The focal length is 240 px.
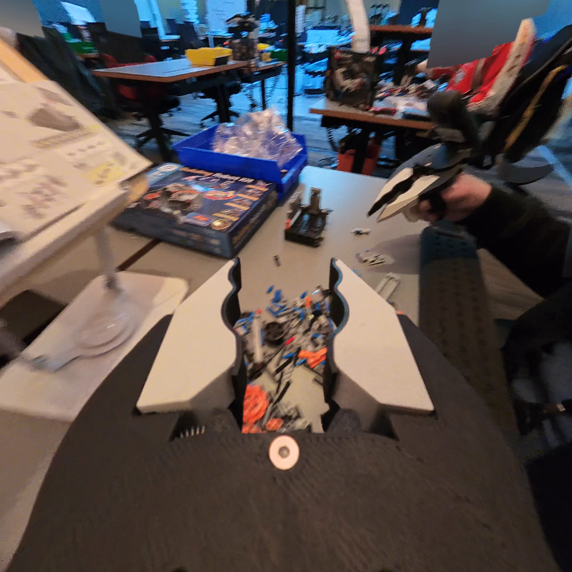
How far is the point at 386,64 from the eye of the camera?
418.1 cm

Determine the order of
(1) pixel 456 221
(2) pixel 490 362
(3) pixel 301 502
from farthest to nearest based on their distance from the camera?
(1) pixel 456 221
(2) pixel 490 362
(3) pixel 301 502

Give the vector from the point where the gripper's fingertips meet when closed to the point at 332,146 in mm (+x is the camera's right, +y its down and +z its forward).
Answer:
(418, -1227, 1989)

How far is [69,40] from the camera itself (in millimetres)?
3076

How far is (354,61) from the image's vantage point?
1442mm

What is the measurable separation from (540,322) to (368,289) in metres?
0.34

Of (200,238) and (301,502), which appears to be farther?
(200,238)

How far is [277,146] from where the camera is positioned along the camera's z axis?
2.100 ft

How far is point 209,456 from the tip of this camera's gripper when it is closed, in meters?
0.12

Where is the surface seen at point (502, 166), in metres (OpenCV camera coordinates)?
(0.506, -0.280, 0.561)

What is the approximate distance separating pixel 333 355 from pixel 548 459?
30.6 centimetres

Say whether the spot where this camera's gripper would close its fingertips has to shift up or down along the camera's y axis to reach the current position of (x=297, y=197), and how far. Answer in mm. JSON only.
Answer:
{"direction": "up", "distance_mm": 162}

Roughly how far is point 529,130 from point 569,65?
1.026 feet

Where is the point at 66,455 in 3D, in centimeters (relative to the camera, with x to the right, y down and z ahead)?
(-4.8, 3.7, 5.2)

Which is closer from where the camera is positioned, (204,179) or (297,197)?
(297,197)

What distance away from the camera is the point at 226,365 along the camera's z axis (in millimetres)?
72

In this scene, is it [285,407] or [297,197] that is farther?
[297,197]

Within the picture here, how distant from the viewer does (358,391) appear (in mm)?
65

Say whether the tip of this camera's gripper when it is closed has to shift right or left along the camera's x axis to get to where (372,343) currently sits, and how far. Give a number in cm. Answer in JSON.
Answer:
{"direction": "right", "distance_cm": 2.8}

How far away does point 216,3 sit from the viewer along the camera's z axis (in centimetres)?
433.0

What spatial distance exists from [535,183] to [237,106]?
12.172ft

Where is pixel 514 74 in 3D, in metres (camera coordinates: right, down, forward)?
(1.233, -1.146, 1.297)

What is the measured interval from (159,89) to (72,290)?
8.300 feet

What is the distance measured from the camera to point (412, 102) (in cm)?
164.2

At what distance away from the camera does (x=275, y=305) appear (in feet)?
1.23

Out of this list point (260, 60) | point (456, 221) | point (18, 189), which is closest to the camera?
point (18, 189)

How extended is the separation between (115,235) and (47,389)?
0.32 metres
